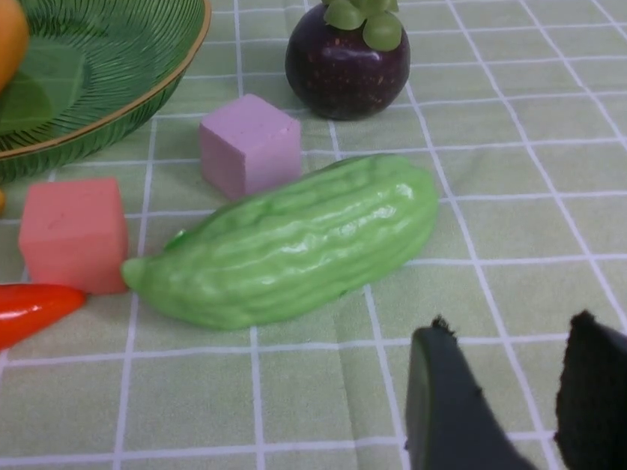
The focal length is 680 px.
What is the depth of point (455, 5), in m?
0.462
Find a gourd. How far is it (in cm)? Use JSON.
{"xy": [306, 240], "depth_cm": 24.8}
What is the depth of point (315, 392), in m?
0.250
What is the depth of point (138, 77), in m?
0.405
